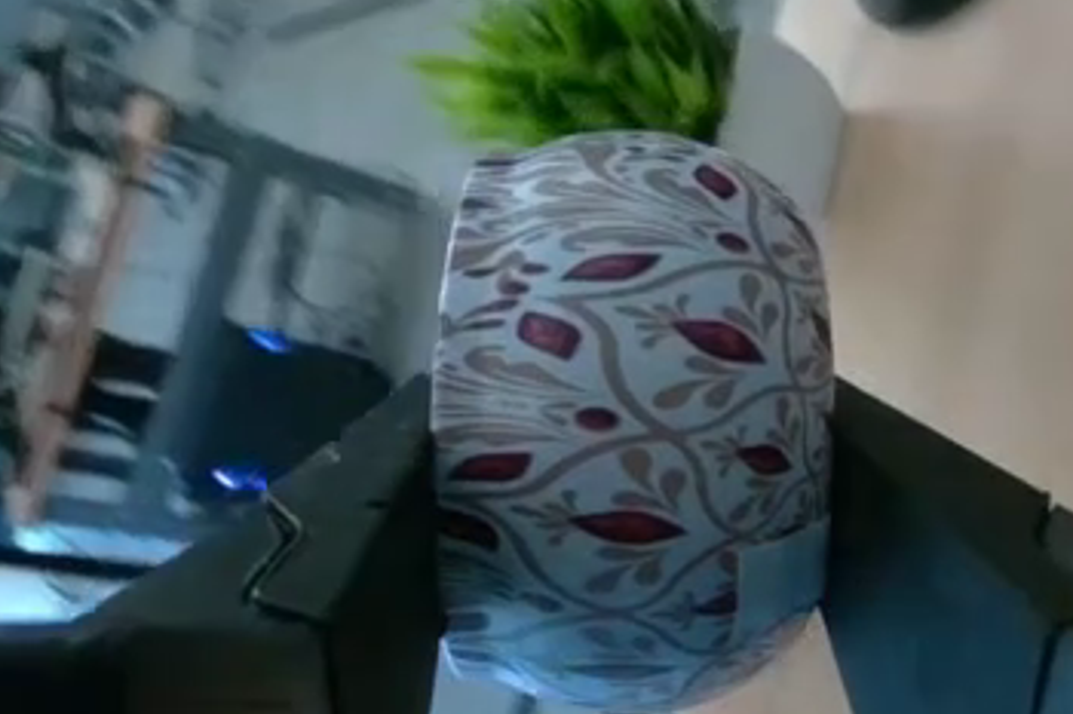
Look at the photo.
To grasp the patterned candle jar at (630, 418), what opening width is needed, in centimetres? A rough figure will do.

about 4 centimetres

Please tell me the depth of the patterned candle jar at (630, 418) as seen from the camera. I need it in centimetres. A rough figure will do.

about 9 centimetres

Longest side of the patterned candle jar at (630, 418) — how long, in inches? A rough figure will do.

about 2 inches

